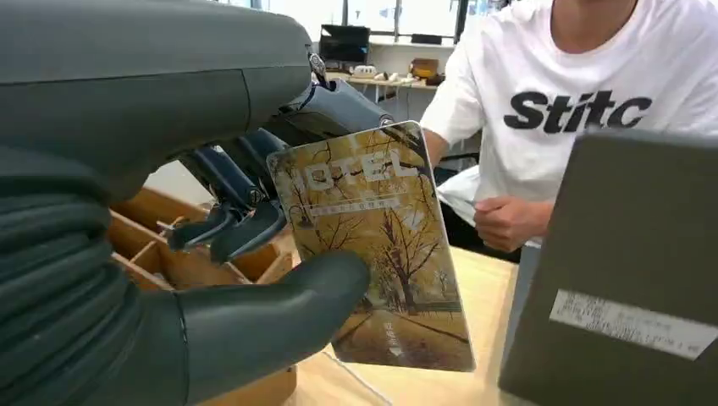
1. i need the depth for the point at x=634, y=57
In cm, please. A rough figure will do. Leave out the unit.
50
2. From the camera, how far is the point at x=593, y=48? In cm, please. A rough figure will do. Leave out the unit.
53
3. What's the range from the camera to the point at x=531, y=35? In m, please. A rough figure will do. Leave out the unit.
0.56
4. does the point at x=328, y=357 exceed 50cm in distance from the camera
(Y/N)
N.
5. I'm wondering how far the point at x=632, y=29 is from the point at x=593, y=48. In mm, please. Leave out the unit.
48
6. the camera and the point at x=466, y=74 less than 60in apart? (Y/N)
Y.
